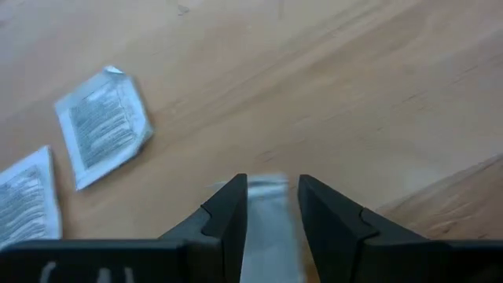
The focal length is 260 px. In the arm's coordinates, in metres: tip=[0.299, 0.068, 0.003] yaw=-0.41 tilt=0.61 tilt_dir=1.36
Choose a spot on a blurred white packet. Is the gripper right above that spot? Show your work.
Blurred white packet: at (266, 212)
Where the gripper would land: (276, 188)
Error right in the image ≈ -0.005 m
Error up in the image ≈ -0.010 m
Image right, in the arm's axes = (cos(yaw), sin(yaw)) = (cos(-0.41), sin(-0.41)) = (0.917, -0.399)
Image up, in the arm's axes = (-sin(yaw), cos(yaw)) = (0.399, 0.917)
Move = error right × image right + error up × image up = -0.005 × (0.917, -0.399) + (-0.010) × (0.399, 0.917) = (-0.009, -0.007) m
Goal = tip + move = (0.299, 0.068) + (-0.009, -0.007) = (0.290, 0.061) m
Length of the move = √((-0.009)² + (-0.007)²) = 0.011 m
Lined up (within 0.02 m)? 0.011 < 0.02, so yes
